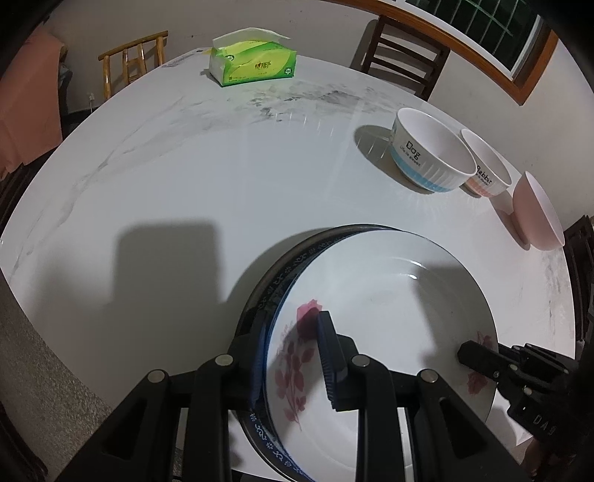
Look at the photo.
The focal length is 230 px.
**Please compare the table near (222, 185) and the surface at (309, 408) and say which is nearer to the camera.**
surface at (309, 408)

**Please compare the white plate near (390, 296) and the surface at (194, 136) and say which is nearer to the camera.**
white plate near (390, 296)

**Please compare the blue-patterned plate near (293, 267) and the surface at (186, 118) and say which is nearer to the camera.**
blue-patterned plate near (293, 267)

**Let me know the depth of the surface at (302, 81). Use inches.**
12.6

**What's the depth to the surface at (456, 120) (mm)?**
405

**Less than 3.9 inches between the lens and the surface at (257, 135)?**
no

